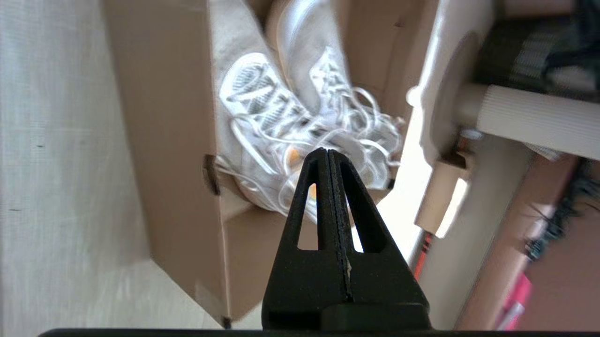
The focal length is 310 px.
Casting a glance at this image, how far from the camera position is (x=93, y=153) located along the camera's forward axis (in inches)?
9.05

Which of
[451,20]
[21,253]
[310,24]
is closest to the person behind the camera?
[21,253]

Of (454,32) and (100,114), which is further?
(454,32)

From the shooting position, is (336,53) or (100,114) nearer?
(100,114)

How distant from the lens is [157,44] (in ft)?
0.615

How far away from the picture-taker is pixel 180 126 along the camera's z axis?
7.92 inches

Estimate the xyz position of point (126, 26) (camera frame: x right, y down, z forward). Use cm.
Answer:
(-11.6, -9.8, 20.1)

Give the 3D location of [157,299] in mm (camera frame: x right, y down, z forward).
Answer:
(-156, 139, 328)

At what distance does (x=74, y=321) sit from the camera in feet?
0.863

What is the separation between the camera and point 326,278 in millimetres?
75

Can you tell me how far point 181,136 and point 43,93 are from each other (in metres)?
0.091

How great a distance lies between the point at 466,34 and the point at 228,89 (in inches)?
31.88

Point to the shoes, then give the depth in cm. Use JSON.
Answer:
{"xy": [276, 117], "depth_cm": 28.6}

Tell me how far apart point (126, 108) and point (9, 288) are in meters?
0.155

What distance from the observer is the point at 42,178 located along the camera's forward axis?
0.210 metres

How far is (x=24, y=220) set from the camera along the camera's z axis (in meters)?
0.210

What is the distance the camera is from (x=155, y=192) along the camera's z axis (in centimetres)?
25.3

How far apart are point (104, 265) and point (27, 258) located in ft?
0.188
